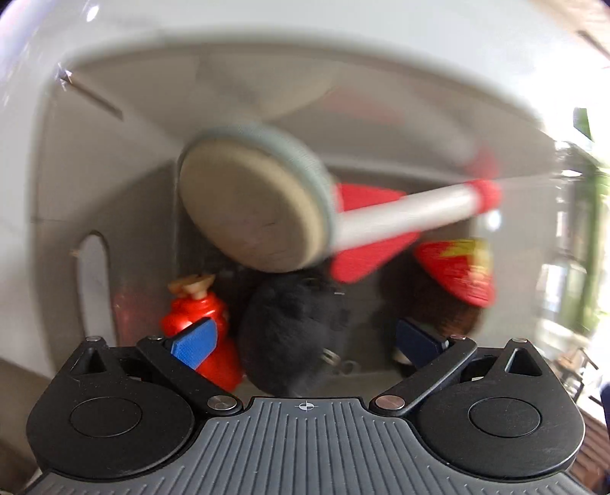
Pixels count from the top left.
Operator: What's the depth to pixel x=505, y=293? No need to be exact.
Robot: About 23 centimetres.
Operator: Report the depth value at pixel x=387, y=346. No need to be exact.
Robot: About 21 centimetres.
Operator: Quick one: depth of pixel x=422, y=179? No need to be exact.
Robot: About 20 centimetres.
Operator: Check whether the distance from the camera to pixel x=161, y=191 is below 7 centimetres.
Robot: No.
Operator: How far apart, point to point, are pixel x=457, y=324 and pixel x=161, y=191? No need to be exact.
Robot: About 22 centimetres.
